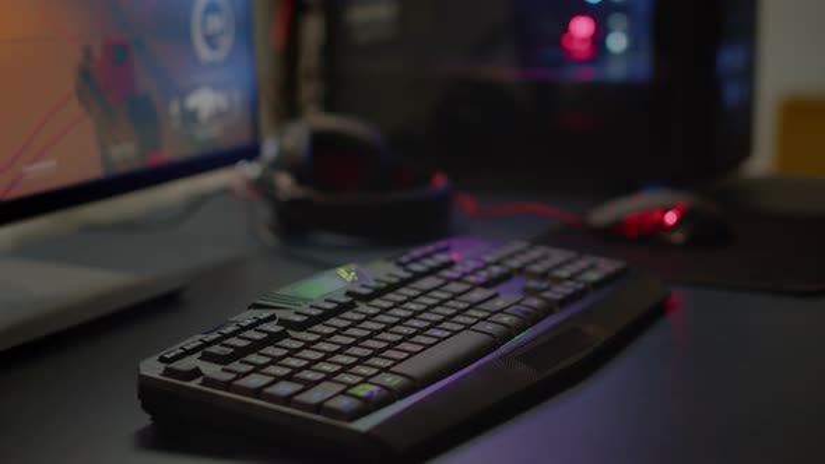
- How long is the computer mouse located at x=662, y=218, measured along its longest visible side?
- I'd guess 12.0 centimeters.
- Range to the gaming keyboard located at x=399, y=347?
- It's roughly 93.8 centimeters from the lens.
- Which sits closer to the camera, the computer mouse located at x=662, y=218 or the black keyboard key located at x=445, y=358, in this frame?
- The black keyboard key is closest.
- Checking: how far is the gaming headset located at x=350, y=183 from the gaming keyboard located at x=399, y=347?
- Around 43.0 centimeters.
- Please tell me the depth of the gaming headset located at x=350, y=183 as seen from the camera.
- Roughly 134.8 centimeters from the viewpoint.
